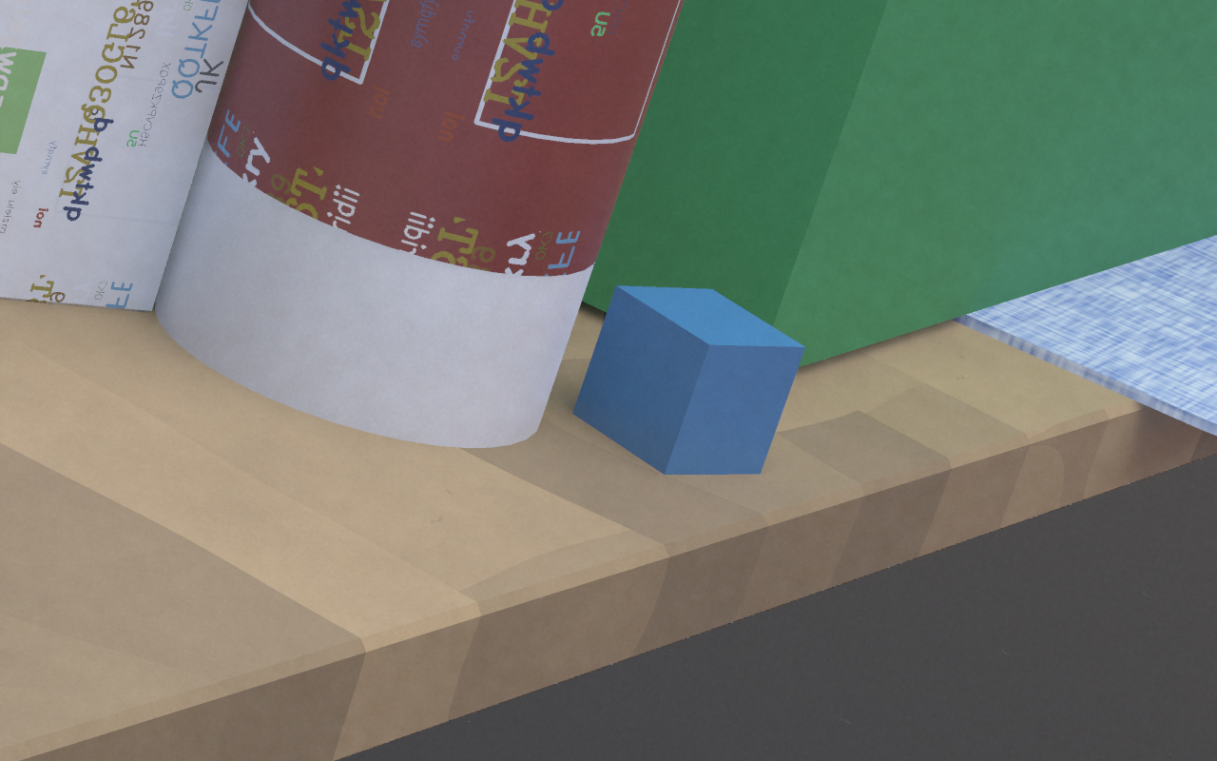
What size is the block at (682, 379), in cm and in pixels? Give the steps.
Real size ~ 4.4 cm
Endpoints: (594, 348), (781, 414)
Size in the image = sqrt((781 - 594)**2 + (414 - 348)**2) = 198 px
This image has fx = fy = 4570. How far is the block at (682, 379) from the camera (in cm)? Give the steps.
Depth = focal length * real size / size in the image = 4570 * 4.4 / 198 = 101.6 cm
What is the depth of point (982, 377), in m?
1.15
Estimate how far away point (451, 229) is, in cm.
94.3
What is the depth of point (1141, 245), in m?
1.30
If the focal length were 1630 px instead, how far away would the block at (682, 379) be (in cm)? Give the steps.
Depth = focal length * real size / size in the image = 1630 * 4.4 / 198 = 36.2 cm
